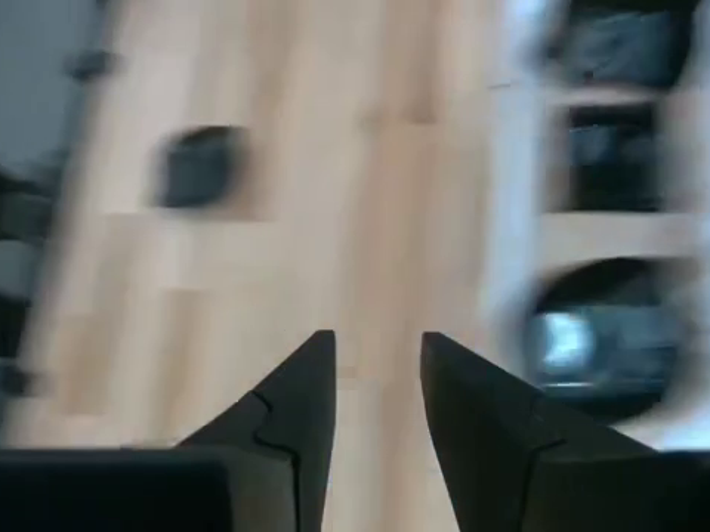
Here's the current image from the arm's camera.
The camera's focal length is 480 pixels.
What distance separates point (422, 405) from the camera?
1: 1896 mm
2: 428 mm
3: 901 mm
2
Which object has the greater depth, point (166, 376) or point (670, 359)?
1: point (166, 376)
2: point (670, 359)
1
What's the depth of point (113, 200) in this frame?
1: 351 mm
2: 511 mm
2
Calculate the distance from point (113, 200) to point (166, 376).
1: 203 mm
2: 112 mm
1
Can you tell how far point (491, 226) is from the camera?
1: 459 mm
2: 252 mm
1
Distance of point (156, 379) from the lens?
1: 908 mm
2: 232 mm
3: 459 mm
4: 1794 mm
3
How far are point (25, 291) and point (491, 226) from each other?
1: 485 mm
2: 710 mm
1
